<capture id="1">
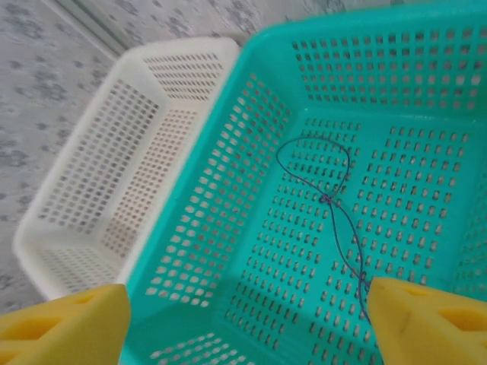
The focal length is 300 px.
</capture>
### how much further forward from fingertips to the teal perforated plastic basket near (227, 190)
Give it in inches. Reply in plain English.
It's 8.6 in.

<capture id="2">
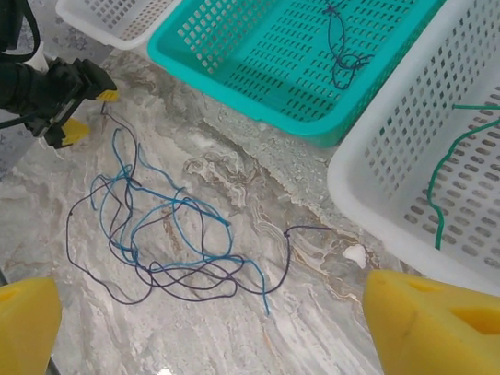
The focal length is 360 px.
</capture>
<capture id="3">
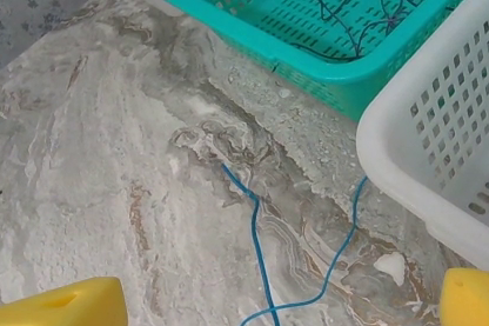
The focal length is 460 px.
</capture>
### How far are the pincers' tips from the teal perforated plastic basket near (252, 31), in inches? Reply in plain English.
I'd put it at 9.3 in.

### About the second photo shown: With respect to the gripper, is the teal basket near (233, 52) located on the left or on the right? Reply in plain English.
For the teal basket near (233, 52), it's right.

